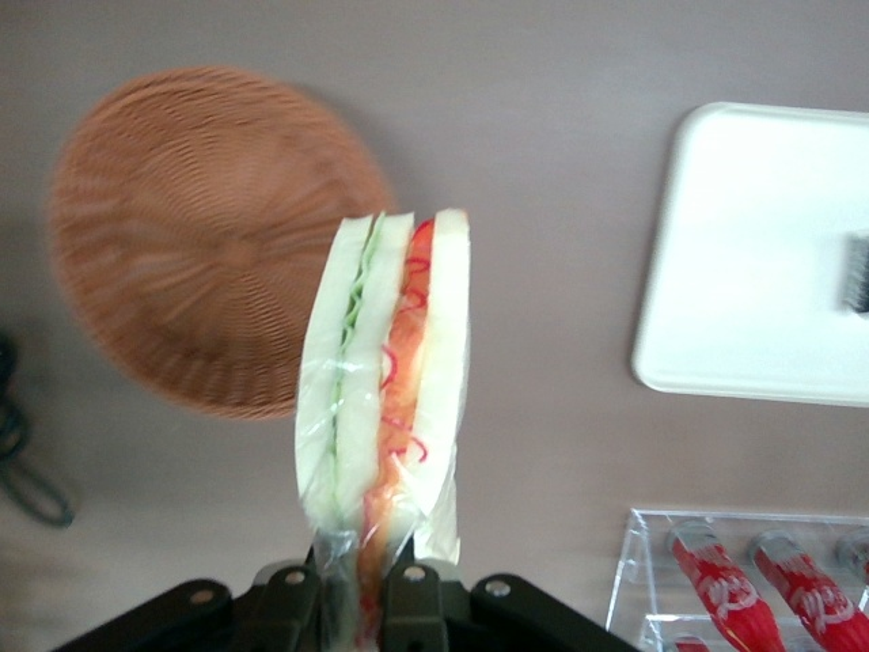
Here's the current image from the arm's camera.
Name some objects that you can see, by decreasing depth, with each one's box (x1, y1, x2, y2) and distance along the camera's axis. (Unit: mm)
- red cola bottle: [750, 531, 869, 652], 482 mm
- red cola bottle: [668, 520, 786, 652], 481 mm
- white plastic tray: [633, 103, 869, 406], 474 mm
- brown wicker basket: [50, 68, 392, 418], 465 mm

